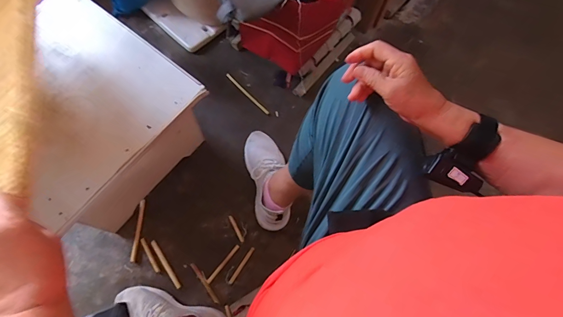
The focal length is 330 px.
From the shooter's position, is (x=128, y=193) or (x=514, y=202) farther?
(x=128, y=193)

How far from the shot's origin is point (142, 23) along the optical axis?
106.5 cm

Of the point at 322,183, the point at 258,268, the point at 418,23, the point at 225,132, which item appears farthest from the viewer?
the point at 418,23

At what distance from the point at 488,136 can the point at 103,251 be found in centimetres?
85.8

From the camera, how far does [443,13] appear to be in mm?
1189

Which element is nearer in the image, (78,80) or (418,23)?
(78,80)

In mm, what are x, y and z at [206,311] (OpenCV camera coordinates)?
(-166, 338, 730)

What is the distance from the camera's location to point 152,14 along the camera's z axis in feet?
3.411

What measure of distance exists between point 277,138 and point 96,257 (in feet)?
1.817

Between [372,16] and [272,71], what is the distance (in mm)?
367

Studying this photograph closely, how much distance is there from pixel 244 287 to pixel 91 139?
1.569 feet

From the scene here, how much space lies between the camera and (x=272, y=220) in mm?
793

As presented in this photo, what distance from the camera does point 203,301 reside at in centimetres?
78.1

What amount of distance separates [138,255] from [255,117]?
47.6 centimetres

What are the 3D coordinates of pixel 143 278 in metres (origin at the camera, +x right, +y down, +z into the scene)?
(-0.332, 0.288, 0.796)

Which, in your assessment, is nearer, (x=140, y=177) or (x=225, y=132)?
(x=140, y=177)

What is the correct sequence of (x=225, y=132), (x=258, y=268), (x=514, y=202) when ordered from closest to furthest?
(x=514, y=202), (x=258, y=268), (x=225, y=132)

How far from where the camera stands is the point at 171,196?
85.4 cm

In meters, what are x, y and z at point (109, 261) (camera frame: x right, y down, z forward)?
(-0.429, 0.258, 0.825)

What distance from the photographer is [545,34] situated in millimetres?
1369

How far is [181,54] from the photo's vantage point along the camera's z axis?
3.299ft

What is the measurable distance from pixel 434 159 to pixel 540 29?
139.1cm

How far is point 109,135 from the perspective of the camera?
2.161 ft
